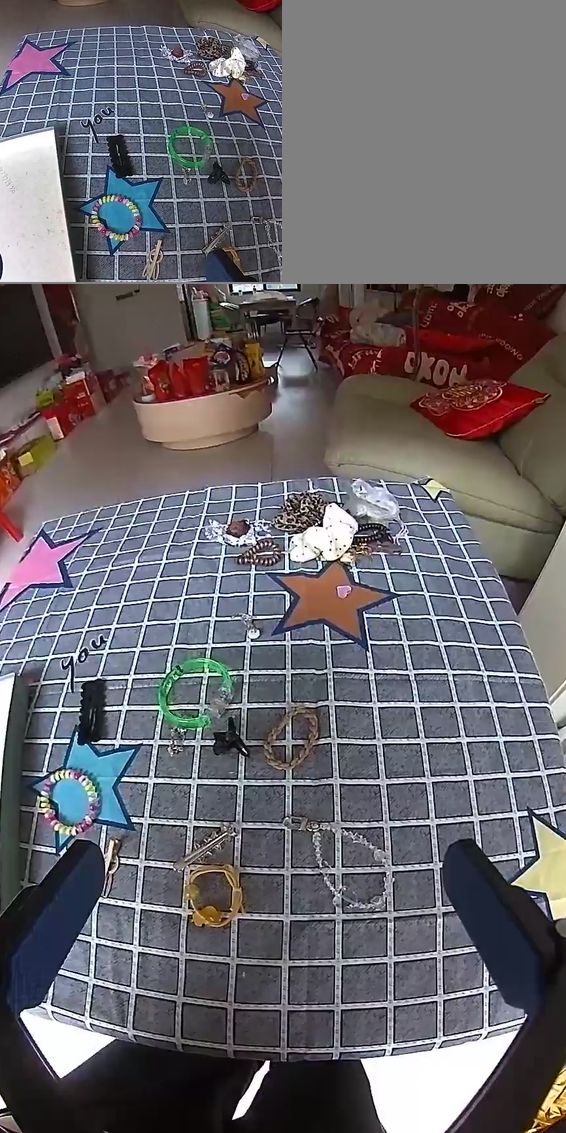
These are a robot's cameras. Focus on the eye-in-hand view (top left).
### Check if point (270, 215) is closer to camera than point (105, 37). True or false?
True

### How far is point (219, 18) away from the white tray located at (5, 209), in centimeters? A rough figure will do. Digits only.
101

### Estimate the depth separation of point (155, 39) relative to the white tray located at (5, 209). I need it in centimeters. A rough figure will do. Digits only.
30

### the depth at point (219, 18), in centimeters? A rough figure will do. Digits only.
89

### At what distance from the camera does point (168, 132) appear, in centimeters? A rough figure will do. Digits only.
43

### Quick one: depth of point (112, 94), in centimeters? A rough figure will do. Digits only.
48

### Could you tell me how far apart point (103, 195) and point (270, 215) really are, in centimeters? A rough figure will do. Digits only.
28

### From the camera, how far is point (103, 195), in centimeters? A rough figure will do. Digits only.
35

